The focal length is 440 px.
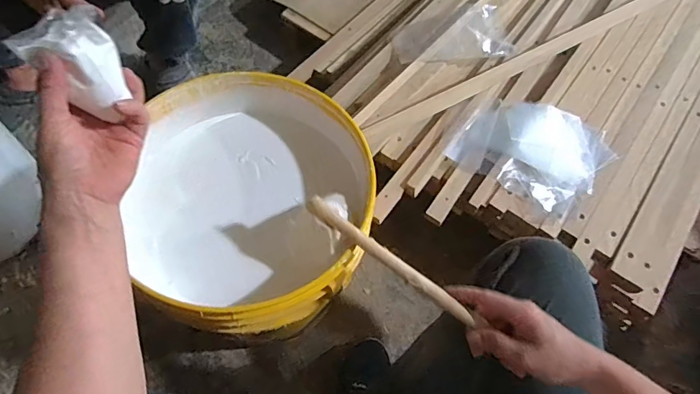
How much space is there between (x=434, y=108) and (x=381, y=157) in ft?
0.446

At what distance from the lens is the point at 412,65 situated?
790 millimetres

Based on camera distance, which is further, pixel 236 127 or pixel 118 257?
pixel 236 127

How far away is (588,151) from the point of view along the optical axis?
76.3cm

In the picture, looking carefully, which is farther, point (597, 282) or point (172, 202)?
point (597, 282)

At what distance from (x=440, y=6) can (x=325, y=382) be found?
750 mm

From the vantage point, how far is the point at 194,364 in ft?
2.467

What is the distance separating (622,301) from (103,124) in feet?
2.417

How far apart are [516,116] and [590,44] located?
27.6cm

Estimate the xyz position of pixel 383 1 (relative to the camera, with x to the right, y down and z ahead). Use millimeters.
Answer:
(80, -467, 1058)

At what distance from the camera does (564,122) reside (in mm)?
777

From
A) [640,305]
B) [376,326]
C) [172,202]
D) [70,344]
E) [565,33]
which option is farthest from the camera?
[565,33]

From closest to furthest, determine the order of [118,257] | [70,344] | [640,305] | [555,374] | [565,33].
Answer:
[70,344] → [118,257] → [555,374] → [640,305] → [565,33]

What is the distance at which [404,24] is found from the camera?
898mm

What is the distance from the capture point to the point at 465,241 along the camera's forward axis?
830mm

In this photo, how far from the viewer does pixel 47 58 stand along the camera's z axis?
32.3 centimetres

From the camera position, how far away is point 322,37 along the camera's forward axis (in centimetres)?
101.3

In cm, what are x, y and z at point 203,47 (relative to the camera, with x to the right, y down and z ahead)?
(-36.8, -37.5, 111.0)

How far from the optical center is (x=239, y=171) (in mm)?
612

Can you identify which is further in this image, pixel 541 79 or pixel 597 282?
pixel 541 79

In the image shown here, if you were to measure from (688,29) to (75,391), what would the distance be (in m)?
1.205

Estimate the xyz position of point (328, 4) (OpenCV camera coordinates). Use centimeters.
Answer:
(-5.3, -46.2, 106.6)

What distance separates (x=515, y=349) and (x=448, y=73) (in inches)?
21.65
